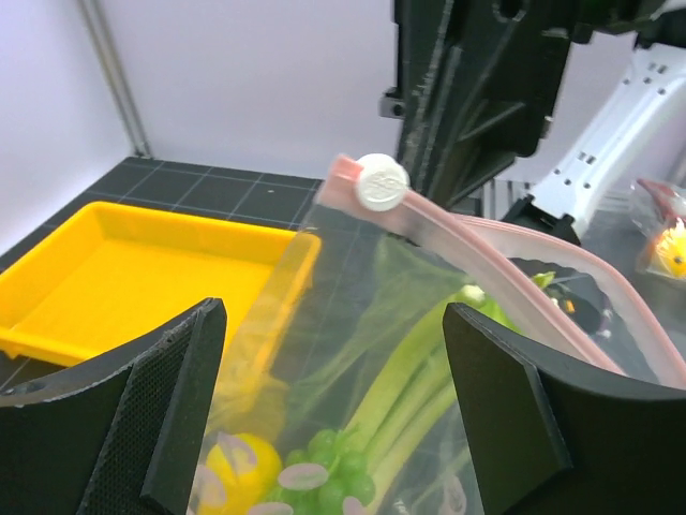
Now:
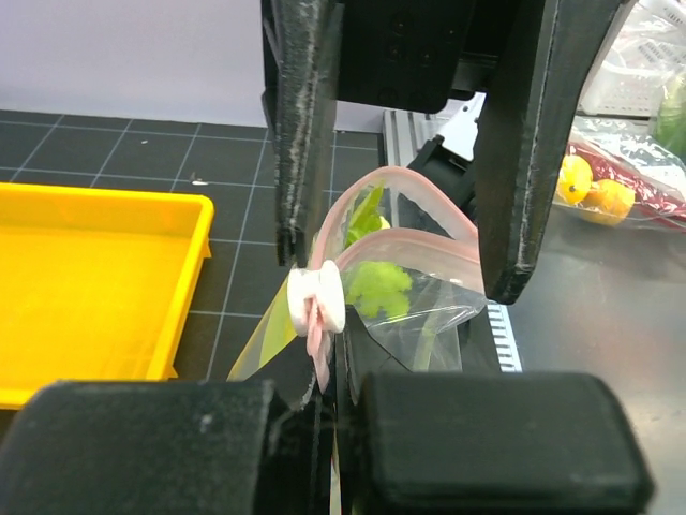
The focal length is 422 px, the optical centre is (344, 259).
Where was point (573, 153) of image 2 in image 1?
[680, 226]
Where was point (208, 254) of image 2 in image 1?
[310, 284]
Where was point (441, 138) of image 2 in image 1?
[531, 197]
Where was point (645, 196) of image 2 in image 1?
out of view
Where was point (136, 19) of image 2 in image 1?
[280, 96]
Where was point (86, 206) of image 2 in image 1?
[220, 234]
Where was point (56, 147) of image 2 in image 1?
[203, 190]
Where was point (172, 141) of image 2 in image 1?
[292, 192]
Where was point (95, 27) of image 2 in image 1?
[249, 101]
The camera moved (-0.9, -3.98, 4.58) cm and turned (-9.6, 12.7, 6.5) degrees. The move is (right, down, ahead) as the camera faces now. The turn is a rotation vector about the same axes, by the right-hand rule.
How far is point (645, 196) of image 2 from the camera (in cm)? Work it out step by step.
In image 1: out of view, so can't triangulate
Depth ≈ 53.2 cm
